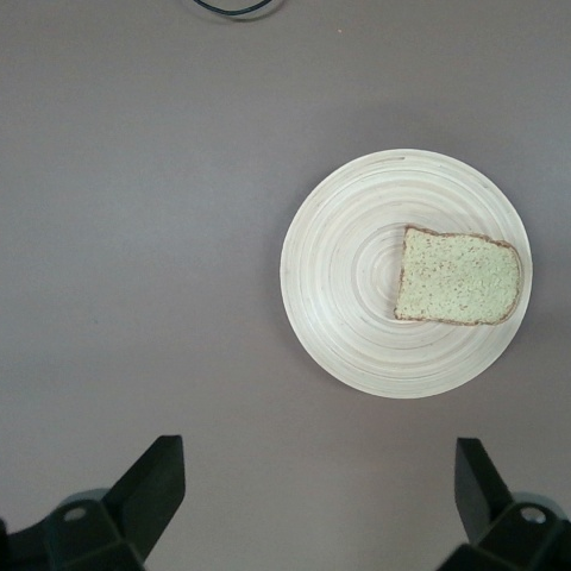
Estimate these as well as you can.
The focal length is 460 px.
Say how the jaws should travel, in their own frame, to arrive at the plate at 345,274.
Right by 0.5 centimetres, up by 4.6 centimetres, forward by 42.8 centimetres

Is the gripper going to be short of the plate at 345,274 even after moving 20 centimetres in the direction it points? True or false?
True

